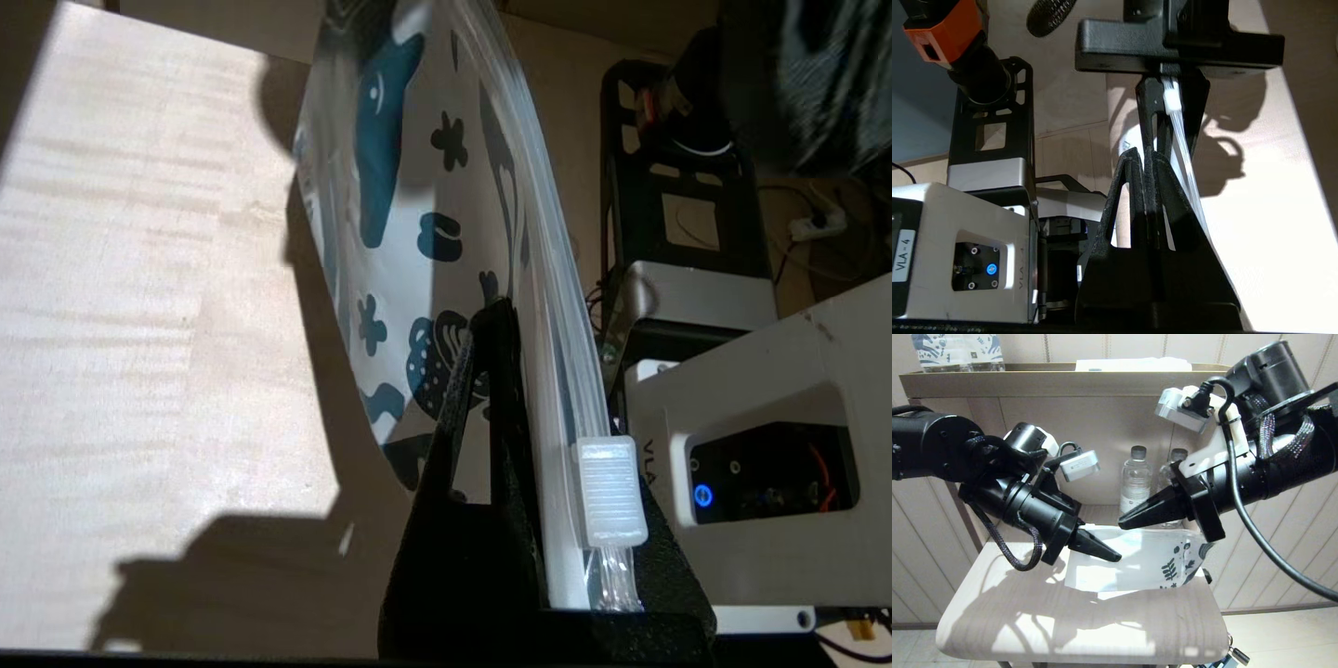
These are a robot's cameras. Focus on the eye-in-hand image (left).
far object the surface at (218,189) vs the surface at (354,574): the surface at (218,189)
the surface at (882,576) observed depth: 9.6 inches
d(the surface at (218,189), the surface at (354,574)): 6.5 inches
